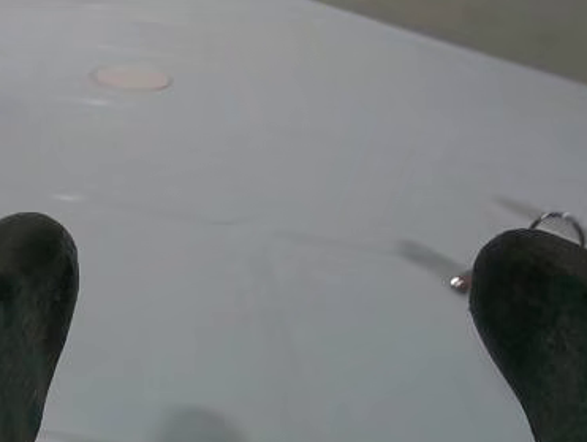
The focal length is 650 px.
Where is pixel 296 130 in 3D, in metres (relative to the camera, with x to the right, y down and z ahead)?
(0.002, -0.049, 0.350)

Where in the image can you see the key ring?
(557, 227)

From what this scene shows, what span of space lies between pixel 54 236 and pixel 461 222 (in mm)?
213

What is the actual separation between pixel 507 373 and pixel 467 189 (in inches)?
8.75

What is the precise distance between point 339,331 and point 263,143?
15.1 centimetres

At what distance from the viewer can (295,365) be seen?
0.179 m

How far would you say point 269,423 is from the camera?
0.158m

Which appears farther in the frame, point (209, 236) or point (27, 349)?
point (209, 236)

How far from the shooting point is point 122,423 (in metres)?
0.149

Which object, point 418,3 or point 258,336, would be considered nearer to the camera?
point 258,336

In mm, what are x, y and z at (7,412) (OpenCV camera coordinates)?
(-33, 22, 72)

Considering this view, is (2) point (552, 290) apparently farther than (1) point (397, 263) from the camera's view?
No

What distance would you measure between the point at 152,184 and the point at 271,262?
0.070 meters

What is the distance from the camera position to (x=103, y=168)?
0.885 ft

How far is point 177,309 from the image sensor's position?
0.630ft

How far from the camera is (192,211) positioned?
0.249 meters

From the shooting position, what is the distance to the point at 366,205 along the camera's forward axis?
280mm

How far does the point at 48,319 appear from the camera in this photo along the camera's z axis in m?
0.088
